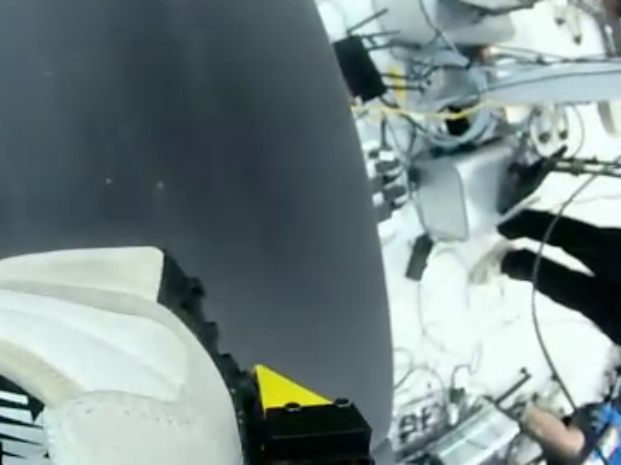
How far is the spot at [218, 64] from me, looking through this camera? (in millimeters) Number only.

260

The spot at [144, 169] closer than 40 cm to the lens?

yes

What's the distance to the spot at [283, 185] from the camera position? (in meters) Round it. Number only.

0.30

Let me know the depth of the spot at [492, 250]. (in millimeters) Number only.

1456

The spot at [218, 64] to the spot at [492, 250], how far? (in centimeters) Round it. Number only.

150

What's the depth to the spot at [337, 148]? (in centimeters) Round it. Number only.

31

